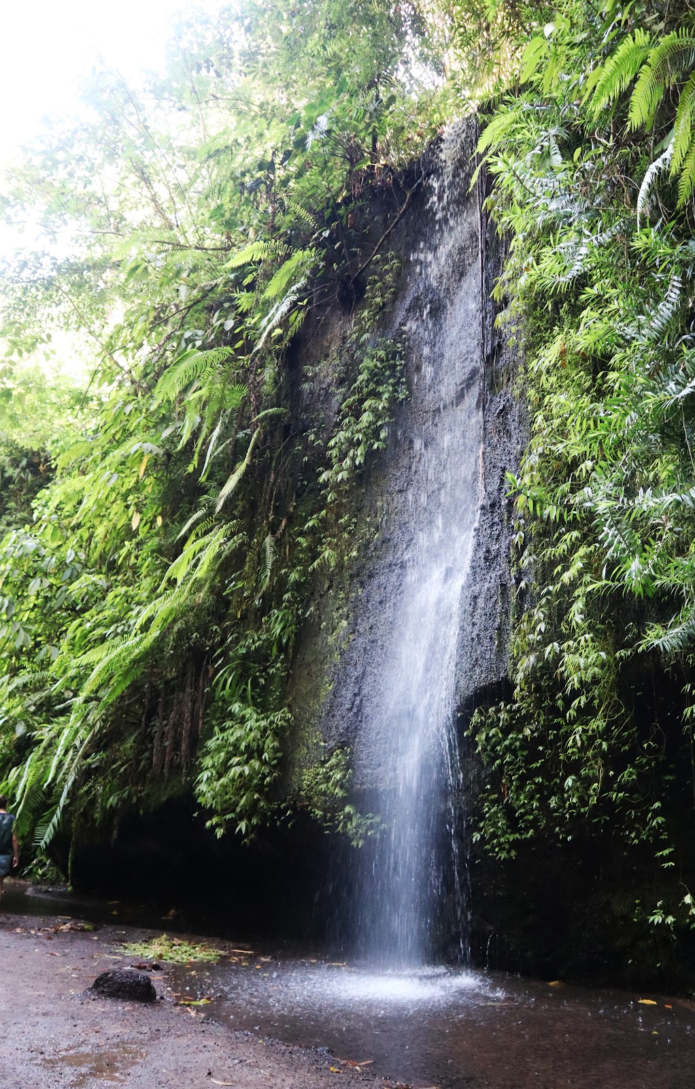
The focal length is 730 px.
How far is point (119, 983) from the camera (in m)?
3.824
